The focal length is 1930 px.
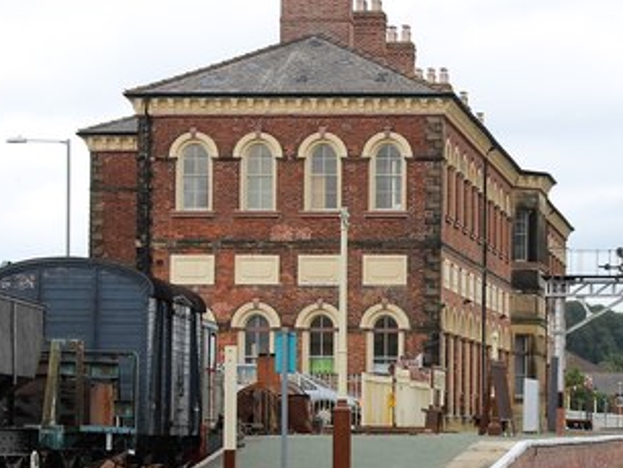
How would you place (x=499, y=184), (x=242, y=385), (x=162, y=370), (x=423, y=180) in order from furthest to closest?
(x=499, y=184)
(x=423, y=180)
(x=242, y=385)
(x=162, y=370)

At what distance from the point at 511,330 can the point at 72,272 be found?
44.7 m

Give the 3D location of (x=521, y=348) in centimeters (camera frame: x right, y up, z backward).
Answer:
(783, -426, -7163)

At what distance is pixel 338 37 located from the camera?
53253mm

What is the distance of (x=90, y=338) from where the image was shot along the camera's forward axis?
25129 mm

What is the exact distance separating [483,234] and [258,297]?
1163 centimetres

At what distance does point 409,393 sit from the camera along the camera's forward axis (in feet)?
147

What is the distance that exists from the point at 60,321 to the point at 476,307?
1319 inches

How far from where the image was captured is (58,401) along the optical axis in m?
23.4

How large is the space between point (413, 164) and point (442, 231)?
1892 millimetres

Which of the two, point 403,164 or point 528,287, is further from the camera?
point 528,287

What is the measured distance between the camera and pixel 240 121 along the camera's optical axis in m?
49.8

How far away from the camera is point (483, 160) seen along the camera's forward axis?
194ft

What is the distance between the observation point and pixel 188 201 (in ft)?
165

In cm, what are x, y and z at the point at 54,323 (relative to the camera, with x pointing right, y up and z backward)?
(-335, -117, -2540)

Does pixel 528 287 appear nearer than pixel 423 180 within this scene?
No

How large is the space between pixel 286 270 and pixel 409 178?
12.9 ft

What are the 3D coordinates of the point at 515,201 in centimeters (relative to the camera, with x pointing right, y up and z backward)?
(743, 120, -7005)

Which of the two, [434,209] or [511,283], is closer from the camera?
[434,209]

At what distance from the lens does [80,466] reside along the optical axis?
2369 cm

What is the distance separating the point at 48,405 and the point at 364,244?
1113 inches

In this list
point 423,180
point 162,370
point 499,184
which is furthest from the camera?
point 499,184

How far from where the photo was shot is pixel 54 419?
75.0ft
